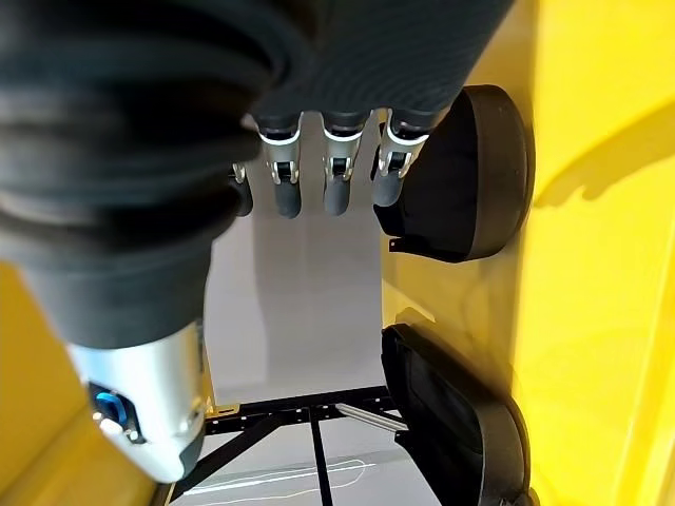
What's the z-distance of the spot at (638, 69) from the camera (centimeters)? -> about 13.9 cm
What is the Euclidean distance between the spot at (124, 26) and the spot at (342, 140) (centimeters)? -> about 11.7 cm
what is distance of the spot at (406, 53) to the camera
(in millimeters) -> about 65 mm
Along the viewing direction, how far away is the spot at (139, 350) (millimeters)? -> about 62 mm
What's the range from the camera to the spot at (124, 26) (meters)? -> about 0.038 m
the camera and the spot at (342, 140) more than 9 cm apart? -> yep
